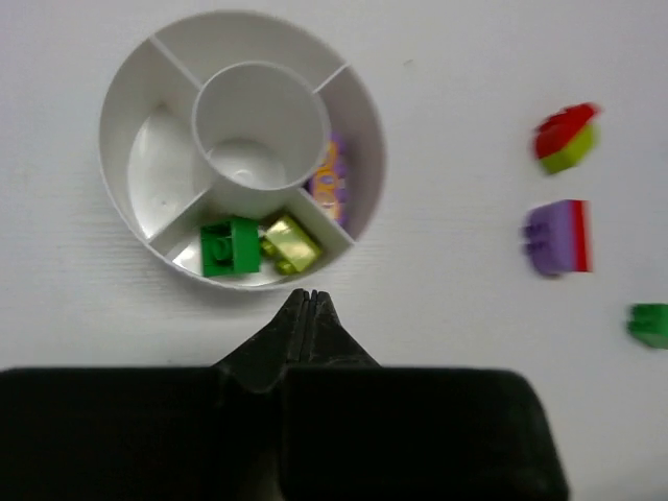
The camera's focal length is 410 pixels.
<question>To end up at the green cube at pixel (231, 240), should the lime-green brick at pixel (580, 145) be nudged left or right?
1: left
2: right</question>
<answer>1</answer>
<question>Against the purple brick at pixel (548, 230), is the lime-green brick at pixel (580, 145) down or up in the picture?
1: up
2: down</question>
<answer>1</answer>
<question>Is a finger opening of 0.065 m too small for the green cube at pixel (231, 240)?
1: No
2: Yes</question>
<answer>1</answer>
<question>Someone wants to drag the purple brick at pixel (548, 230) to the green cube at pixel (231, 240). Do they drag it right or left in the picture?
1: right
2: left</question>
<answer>2</answer>
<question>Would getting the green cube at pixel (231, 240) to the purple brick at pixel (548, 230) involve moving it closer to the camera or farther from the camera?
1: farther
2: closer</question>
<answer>1</answer>
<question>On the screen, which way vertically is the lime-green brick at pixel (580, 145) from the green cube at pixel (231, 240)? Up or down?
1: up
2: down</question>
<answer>1</answer>
